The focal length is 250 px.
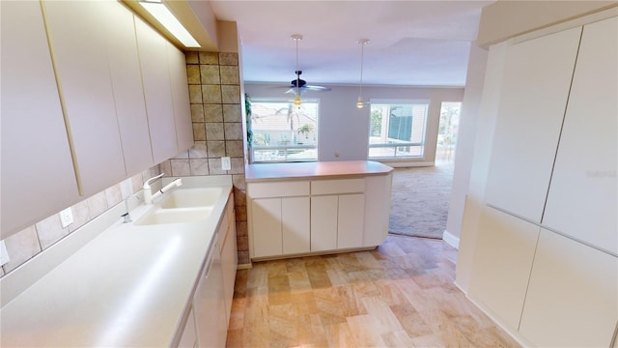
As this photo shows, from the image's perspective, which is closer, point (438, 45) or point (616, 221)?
point (616, 221)

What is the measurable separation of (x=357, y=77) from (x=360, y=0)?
4.02 m

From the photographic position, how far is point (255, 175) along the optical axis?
8.35 ft

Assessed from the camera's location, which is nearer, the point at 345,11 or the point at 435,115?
the point at 345,11

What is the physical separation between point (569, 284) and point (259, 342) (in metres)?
1.97

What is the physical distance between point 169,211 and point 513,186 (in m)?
2.45

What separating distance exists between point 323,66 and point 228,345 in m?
3.99

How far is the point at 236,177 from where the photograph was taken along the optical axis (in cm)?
245

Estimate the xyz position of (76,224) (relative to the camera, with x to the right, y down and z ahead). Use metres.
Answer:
(-1.14, 0.25, 1.25)

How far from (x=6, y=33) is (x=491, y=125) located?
2449mm

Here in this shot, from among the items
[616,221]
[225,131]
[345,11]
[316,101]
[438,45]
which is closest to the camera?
[616,221]

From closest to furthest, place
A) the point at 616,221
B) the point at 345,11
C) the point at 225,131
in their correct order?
the point at 616,221 < the point at 345,11 < the point at 225,131

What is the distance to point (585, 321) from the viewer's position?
1409 mm

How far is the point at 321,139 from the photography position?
277 inches

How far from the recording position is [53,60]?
71cm

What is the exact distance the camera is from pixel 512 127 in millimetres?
1752

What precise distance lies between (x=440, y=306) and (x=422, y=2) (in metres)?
2.38

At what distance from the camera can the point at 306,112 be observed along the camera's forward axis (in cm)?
697

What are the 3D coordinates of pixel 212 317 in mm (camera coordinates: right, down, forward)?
(-504, 752, 1333)

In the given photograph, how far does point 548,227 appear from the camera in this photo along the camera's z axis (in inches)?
61.6

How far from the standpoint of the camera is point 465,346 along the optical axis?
177cm

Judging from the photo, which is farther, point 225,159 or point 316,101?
point 316,101

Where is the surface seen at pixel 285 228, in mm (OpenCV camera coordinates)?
(-248, 572, 2666)
